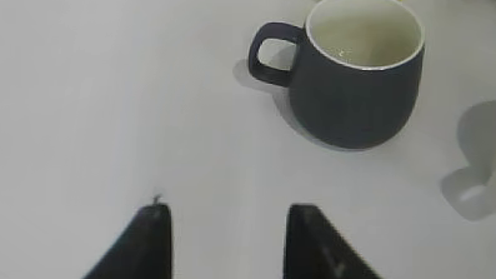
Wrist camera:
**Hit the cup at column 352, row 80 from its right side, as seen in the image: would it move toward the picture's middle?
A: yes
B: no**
A

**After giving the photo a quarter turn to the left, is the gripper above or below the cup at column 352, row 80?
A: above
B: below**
B

